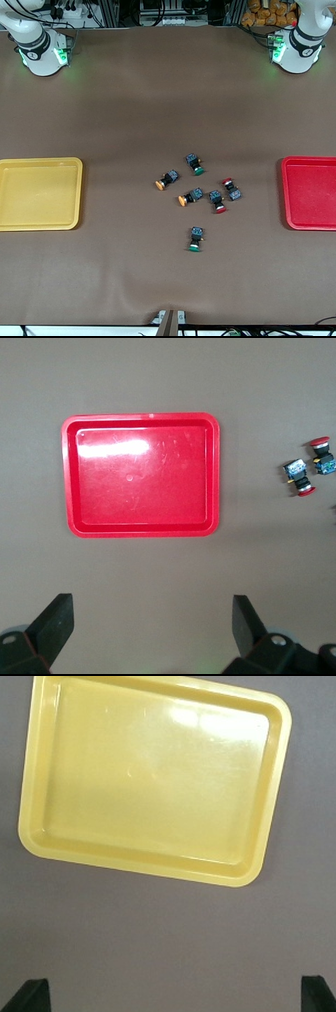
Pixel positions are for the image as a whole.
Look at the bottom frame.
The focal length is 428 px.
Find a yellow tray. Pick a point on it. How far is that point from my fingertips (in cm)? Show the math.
Where the fingertips would meet: at (176, 984), depth ≈ 16.4 cm
Yellow tray: at (152, 769), depth ≈ 58.6 cm
Ahead = object depth - fingertip depth = 58.6 - 16.4 = 42.2 cm
Right of the fingertips ≈ -6.0 cm
Down from the fingertips ≈ -14.3 cm
Straight-line distance = √(ahead² + right² + down²) = √(42.2² + (-6.0)² + (-14.3)²) = 45.0 cm
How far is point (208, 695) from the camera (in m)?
0.56
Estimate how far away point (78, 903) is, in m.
0.62
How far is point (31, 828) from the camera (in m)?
0.57
